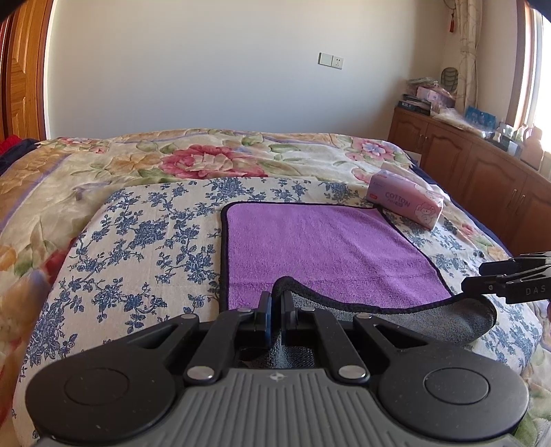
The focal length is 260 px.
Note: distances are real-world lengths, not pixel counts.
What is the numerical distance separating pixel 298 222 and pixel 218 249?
0.424 feet

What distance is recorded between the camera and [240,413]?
0.150 feet

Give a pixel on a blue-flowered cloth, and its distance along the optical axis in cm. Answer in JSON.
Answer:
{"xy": [145, 241], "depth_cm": 29.7}

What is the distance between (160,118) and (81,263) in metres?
1.43

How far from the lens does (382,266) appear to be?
0.30 meters

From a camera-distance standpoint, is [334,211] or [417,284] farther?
[334,211]

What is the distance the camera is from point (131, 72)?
1109 millimetres

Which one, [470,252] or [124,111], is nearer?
[470,252]

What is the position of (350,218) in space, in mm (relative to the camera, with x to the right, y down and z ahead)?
(119, -32, 410)

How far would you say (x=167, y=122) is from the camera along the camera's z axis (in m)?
1.37

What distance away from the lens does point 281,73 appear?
134.9 centimetres

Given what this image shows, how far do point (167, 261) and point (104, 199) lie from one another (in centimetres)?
26.0

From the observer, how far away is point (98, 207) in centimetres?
38.0

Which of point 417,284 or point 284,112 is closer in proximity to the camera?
point 417,284

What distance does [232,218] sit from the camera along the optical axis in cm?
36.2

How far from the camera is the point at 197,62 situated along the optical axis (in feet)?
3.93

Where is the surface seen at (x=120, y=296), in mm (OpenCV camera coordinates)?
(-158, 58, 217)

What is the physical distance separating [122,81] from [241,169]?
1.28m
